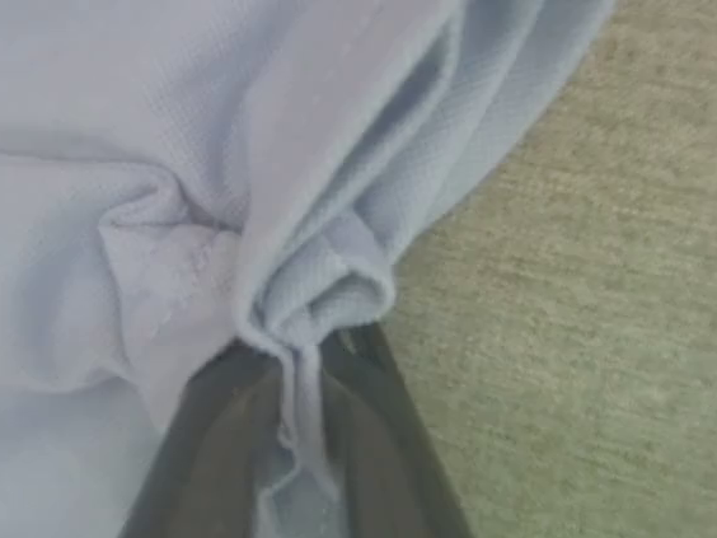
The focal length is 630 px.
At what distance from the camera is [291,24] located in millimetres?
87

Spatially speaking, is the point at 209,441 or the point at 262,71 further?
the point at 262,71

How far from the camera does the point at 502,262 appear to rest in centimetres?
9.1

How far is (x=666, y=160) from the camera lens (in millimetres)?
87

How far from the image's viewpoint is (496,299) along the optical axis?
93 millimetres

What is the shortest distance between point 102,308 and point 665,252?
3.25 inches

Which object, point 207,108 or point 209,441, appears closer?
point 209,441

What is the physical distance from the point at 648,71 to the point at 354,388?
0.06 metres

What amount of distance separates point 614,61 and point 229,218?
0.06 metres

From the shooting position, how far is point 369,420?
7.2cm

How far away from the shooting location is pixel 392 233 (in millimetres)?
89

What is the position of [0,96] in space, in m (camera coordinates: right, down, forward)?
(-0.060, -0.029, 0.096)

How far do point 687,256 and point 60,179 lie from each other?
0.09 m

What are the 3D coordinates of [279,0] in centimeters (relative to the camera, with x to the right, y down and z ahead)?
(-1.1, -3.8, 8.6)

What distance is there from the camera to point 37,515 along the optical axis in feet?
0.37

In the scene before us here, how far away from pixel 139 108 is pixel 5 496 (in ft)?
0.26

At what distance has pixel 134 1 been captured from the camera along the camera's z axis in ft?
0.29

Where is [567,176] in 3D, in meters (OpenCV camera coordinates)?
(0.028, -0.013, 0.088)

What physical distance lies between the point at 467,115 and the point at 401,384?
0.118ft

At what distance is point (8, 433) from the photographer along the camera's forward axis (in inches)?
4.31
